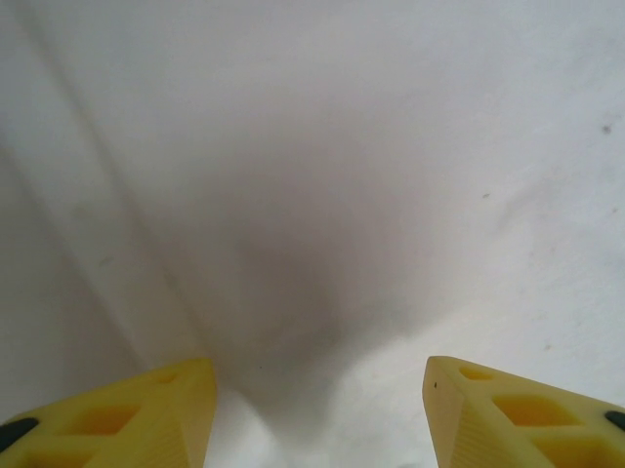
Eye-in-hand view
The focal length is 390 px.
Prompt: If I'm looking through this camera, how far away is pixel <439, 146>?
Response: I'd estimate 11.5 cm.

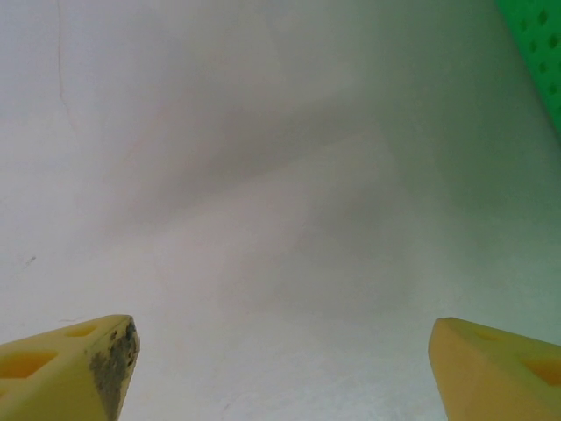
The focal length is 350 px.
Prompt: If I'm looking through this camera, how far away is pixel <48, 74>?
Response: I'd estimate 16.0 cm.

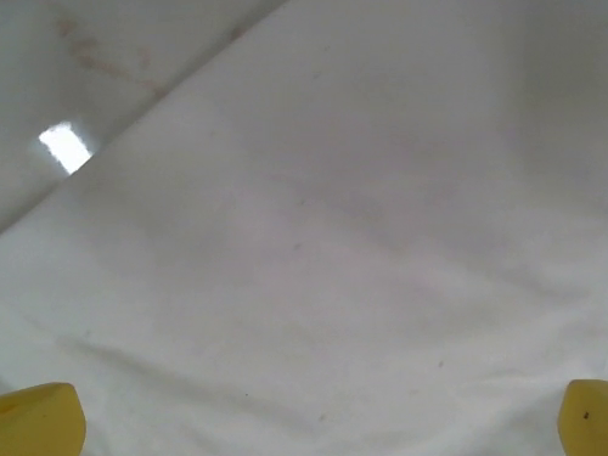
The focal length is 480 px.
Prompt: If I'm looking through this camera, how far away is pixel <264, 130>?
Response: I'd estimate 12.3 cm.

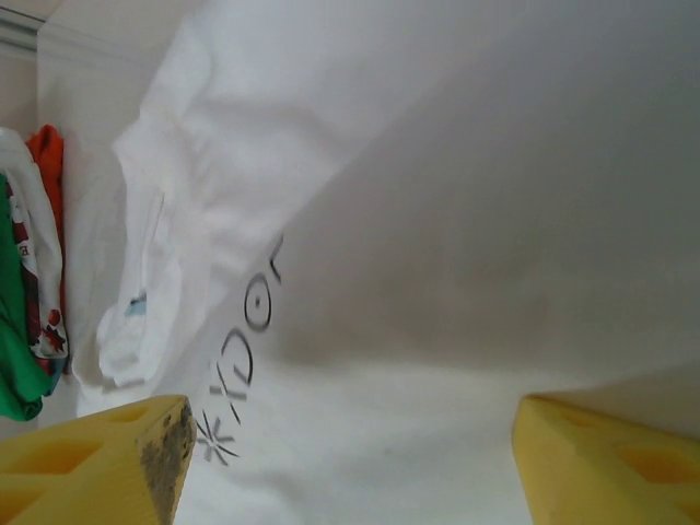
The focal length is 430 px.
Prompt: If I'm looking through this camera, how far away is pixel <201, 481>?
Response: I'd estimate 19.4 cm.

